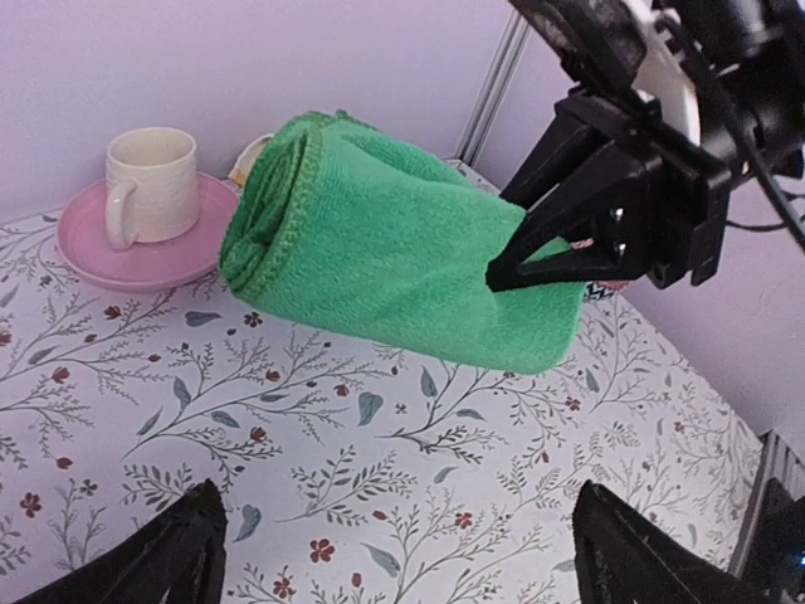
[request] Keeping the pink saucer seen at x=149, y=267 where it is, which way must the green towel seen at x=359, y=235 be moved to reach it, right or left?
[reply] left
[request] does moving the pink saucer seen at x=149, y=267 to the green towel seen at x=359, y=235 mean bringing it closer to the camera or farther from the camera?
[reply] closer
